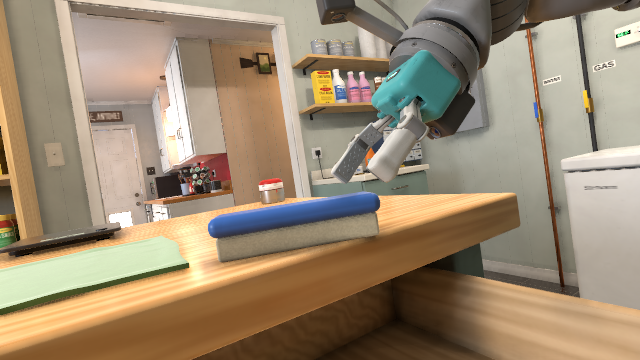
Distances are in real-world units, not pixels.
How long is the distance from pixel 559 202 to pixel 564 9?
91.20 inches

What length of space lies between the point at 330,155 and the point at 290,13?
3.586 ft

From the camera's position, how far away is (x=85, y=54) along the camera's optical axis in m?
3.309

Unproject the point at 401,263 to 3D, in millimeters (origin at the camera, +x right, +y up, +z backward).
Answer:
(76, -78, -314)

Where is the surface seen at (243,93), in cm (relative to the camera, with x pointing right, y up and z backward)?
(-80.3, 90.8, -353.9)

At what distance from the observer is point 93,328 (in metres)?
0.190

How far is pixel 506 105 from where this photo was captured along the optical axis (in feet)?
7.657

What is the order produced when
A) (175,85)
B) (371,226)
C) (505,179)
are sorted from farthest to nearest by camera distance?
(175,85), (505,179), (371,226)

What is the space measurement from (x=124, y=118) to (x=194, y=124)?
2.518 metres

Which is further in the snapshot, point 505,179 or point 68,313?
point 505,179

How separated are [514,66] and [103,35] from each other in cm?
334.6

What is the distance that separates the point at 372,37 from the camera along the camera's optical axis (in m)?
2.613

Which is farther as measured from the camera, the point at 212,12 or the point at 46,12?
the point at 212,12

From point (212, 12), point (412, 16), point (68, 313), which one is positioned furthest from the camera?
point (412, 16)

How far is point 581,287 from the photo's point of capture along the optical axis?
1551 mm

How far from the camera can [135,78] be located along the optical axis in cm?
417.7

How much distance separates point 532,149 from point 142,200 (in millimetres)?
5063

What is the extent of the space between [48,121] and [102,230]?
5.142 feet

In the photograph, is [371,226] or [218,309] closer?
[218,309]

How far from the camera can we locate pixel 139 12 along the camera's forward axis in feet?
6.525

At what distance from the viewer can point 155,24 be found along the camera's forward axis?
2896mm

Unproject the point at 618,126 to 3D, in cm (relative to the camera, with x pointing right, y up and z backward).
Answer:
(163.4, 29.3, -184.5)

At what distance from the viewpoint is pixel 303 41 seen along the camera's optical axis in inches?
100.14
